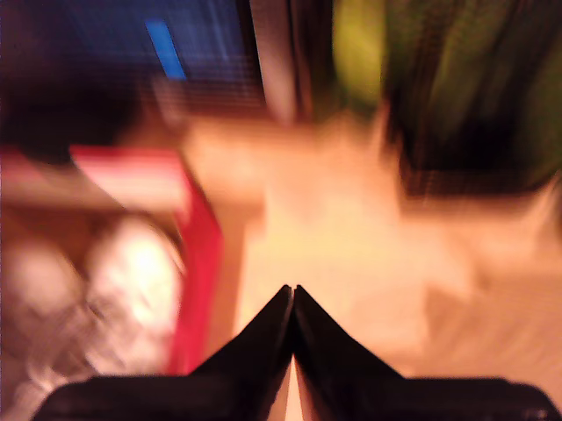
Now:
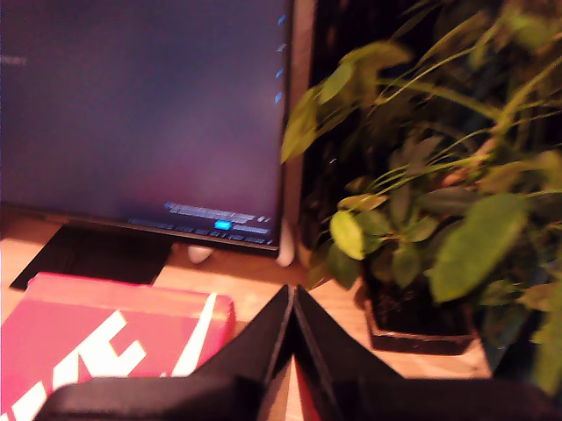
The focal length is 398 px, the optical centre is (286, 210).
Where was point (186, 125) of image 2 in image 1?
out of view
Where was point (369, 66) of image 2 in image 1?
out of view
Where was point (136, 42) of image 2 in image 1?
out of view
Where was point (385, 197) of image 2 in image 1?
out of view
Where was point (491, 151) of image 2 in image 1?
out of view
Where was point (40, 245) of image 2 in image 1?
out of view
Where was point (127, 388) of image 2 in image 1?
on the gripper
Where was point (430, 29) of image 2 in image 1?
out of view
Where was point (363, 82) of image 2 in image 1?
out of view
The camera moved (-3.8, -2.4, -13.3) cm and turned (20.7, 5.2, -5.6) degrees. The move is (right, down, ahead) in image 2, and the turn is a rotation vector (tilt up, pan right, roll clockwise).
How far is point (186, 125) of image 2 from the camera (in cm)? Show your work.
In image 1: out of view, so can't triangulate
Depth by eye ≈ 39.0 cm
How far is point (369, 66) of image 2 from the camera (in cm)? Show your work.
In image 1: out of view, so can't triangulate
Depth by eye ≈ 37.7 cm
